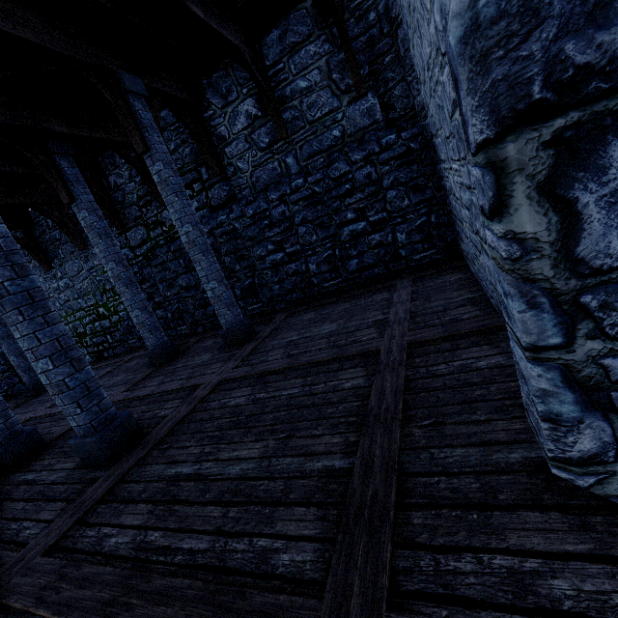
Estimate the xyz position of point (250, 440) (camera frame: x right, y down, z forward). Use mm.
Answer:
(-589, 1329, 3115)

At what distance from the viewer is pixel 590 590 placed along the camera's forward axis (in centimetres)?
123

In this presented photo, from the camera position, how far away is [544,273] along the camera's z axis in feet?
3.65

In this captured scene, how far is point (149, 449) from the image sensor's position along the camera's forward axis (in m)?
3.66

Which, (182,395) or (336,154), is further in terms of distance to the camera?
(336,154)

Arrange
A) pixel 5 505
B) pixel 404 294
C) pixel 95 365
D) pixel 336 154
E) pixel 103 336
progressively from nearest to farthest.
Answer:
pixel 5 505, pixel 404 294, pixel 336 154, pixel 95 365, pixel 103 336

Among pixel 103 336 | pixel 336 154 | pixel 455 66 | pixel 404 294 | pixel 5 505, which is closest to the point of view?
pixel 455 66

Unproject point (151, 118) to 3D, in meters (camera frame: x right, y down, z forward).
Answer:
(-3.01, -3.64, 5.90)

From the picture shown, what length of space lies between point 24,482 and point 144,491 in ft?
8.65

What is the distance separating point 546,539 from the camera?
1438 mm

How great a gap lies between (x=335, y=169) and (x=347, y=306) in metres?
3.20

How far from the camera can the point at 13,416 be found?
195 inches

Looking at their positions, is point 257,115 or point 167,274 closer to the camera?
point 257,115

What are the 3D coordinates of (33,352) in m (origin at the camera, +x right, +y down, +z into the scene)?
(-3.16, 0.50, 3.54)

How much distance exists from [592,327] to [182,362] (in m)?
7.27

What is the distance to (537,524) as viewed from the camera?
4.94ft

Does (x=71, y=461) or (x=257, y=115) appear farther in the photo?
(x=257, y=115)

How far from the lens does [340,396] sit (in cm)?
325

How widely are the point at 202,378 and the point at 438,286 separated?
4.44 metres

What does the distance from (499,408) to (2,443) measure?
6.78 m

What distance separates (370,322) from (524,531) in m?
3.63

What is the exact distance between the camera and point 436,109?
416 centimetres

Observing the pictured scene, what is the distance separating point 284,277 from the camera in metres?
8.08
